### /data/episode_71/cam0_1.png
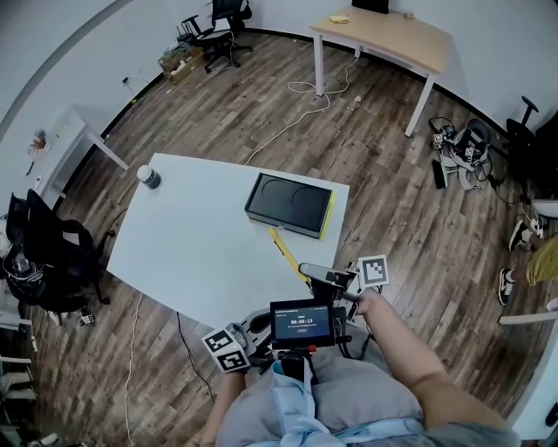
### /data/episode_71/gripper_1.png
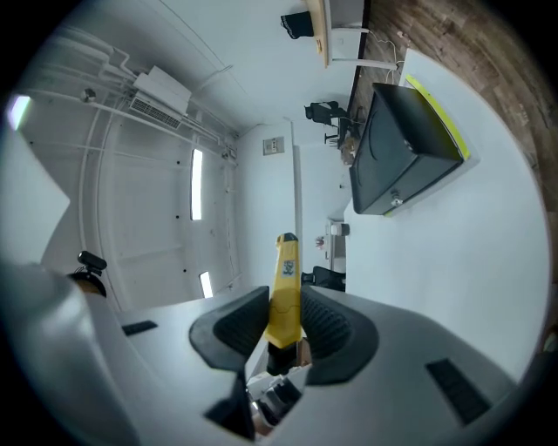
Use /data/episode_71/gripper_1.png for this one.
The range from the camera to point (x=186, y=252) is 2.21 metres.
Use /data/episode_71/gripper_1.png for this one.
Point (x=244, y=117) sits 2.55 metres from the camera.
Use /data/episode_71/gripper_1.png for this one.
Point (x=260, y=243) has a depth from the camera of 3.30 metres.
